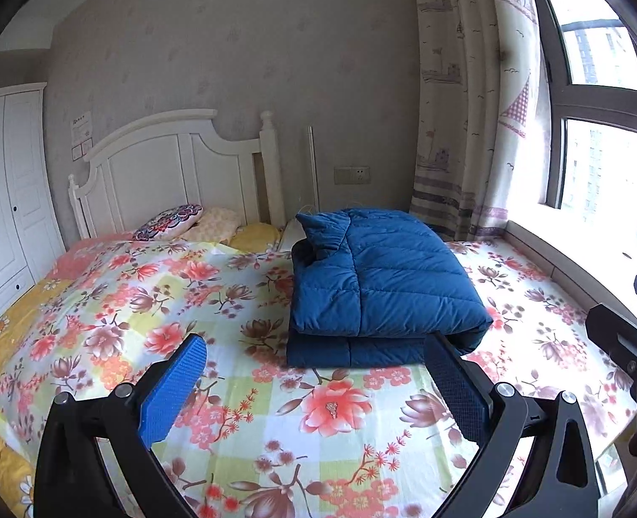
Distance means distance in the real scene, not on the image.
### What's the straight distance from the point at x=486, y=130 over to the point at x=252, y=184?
Looks like 1089 mm.

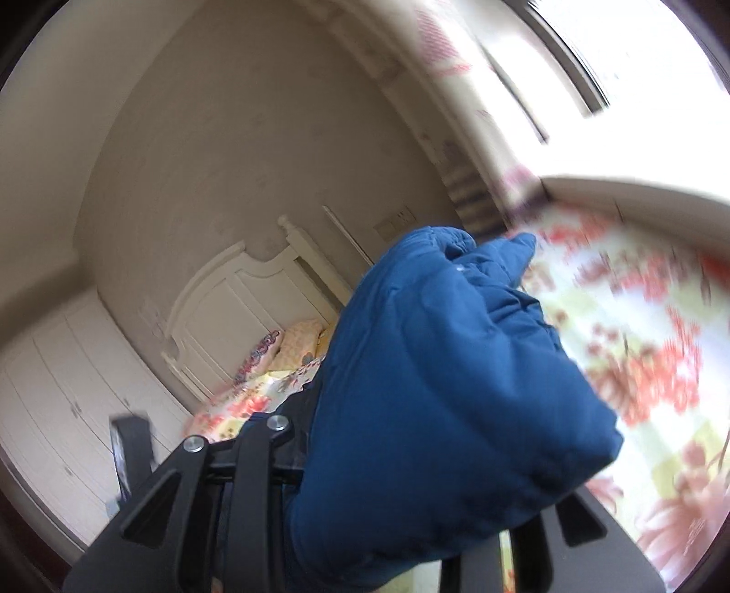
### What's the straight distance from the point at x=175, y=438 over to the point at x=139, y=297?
Looks like 1259 mm.

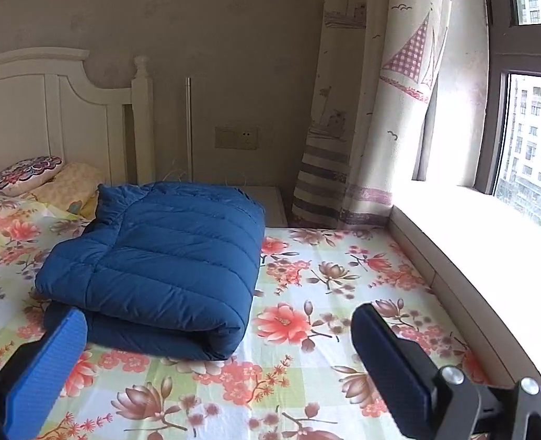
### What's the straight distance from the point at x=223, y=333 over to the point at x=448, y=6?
Looks like 725 mm.

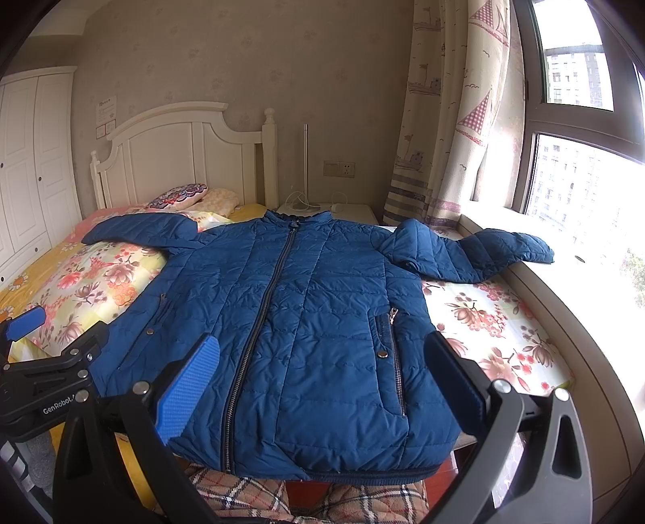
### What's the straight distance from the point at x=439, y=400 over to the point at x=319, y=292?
Looks like 259 mm.

